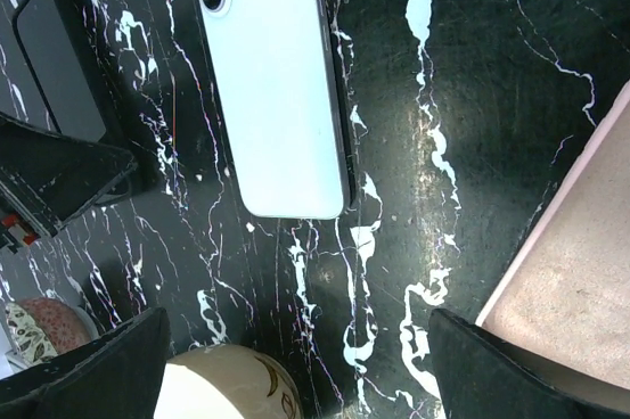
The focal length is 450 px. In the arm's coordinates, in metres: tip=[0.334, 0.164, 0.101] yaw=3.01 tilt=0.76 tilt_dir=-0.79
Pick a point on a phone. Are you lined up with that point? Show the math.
Phone: at (267, 29)
Going straight down, the gripper lands at: (411, 234)
Offset right in the image ≈ -0.077 m
Offset up in the image ≈ 0.091 m
Image right, in the arm's axes = (cos(yaw), sin(yaw)) = (cos(3.01), sin(3.01)) = (-0.991, 0.131)
Image up, in the arm's axes = (-sin(yaw), cos(yaw)) = (-0.131, -0.991)
Move = offset right × image right + offset up × image up = -0.077 × (-0.991, 0.131) + 0.091 × (-0.131, -0.991) = (0.064, -0.100) m
Target = tip + move = (0.334, 0.164) + (0.064, -0.100) = (0.398, 0.064) m
Length of the move = √(0.064² + (-0.100)²) = 0.119 m
Lined up (within 0.02 m)? 0.119 ≥ 0.02, so no
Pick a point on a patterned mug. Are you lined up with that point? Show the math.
Patterned mug: at (228, 418)
Going straight down, the gripper lands at: (411, 234)
Offset right in the image ≈ -0.074 m
Offset up in the image ≈ -0.113 m
Image right, in the arm's axes = (cos(yaw), sin(yaw)) = (cos(3.01), sin(3.01)) = (-0.991, 0.131)
Image up, in the arm's axes = (-sin(yaw), cos(yaw)) = (-0.131, -0.991)
Move = offset right × image right + offset up × image up = -0.074 × (-0.991, 0.131) + (-0.113) × (-0.131, -0.991) = (0.088, 0.102) m
Target = tip + move = (0.334, 0.164) + (0.088, 0.102) = (0.422, 0.266) m
Length of the move = √(0.088² + 0.102²) = 0.135 m
Lined up (within 0.02 m)? 0.135 ≥ 0.02, so no
